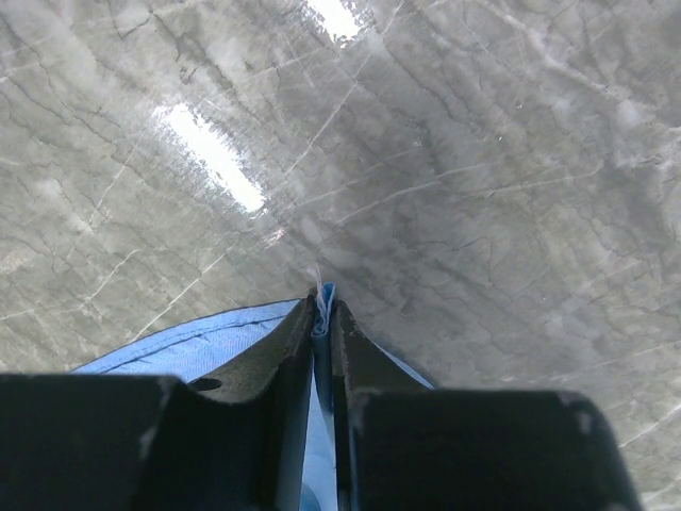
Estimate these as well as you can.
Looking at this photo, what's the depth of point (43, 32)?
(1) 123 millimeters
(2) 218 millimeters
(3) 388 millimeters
1

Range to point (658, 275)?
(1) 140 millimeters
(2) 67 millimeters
1

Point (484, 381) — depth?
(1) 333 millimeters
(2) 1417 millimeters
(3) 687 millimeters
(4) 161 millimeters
4

